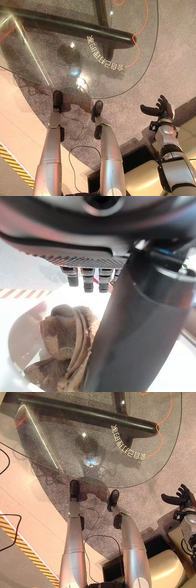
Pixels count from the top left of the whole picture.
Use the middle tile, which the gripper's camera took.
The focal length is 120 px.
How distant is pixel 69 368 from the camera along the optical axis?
131 mm

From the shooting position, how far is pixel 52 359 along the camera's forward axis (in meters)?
0.15

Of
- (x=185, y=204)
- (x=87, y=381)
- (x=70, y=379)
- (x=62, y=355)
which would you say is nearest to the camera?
(x=185, y=204)

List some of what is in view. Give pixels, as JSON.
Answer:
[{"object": "brown cloth", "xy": [67, 347]}, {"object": "white basket", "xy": [20, 335]}]

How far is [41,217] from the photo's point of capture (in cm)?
5.1

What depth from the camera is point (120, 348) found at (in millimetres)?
76

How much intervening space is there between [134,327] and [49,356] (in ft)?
0.52

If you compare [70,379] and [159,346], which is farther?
[70,379]

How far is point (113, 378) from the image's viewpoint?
0.08m

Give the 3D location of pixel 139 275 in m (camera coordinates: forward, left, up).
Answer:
(0.062, -0.020, 0.009)

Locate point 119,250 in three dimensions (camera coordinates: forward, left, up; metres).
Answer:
(0.066, -0.011, 0.023)

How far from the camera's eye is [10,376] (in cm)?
16.0

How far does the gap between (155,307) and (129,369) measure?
44mm

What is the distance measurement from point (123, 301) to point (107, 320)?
1.9 centimetres

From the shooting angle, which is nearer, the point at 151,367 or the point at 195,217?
the point at 195,217

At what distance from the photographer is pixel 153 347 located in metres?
0.07

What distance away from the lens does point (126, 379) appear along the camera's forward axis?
79 millimetres

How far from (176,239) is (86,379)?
0.360 ft
